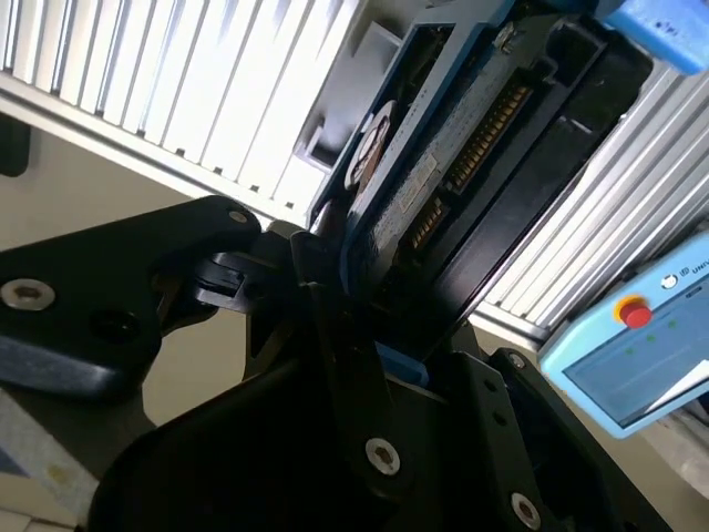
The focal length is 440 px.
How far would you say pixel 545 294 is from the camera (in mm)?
527

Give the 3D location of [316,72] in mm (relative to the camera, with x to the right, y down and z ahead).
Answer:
(-33, -175, 401)

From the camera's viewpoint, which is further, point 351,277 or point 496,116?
point 351,277

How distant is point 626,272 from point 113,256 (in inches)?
22.37

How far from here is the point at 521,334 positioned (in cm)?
55.3

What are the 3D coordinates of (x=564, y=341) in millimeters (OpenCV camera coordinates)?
(249, 92, 513)

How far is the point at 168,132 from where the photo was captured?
0.427m

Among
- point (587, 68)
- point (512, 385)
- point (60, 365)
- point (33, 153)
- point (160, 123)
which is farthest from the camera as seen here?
point (33, 153)

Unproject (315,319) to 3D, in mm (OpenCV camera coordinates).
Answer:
(-8, 11, 89)

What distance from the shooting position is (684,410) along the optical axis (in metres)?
0.850

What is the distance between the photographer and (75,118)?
1.380ft

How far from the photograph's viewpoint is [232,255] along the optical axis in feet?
0.339

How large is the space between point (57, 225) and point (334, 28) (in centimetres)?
132.9

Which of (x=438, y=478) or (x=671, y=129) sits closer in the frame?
(x=438, y=478)

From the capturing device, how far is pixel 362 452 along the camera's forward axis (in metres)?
0.066

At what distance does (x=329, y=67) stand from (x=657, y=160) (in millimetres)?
345

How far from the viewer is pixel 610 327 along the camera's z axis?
0.501 m

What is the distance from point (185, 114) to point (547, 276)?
1.416ft

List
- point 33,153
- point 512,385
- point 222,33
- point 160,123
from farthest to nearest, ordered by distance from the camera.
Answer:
point 33,153, point 160,123, point 222,33, point 512,385

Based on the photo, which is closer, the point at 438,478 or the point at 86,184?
the point at 438,478

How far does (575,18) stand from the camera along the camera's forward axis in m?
0.084

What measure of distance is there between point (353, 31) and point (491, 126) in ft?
1.105

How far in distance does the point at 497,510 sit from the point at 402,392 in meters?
0.031
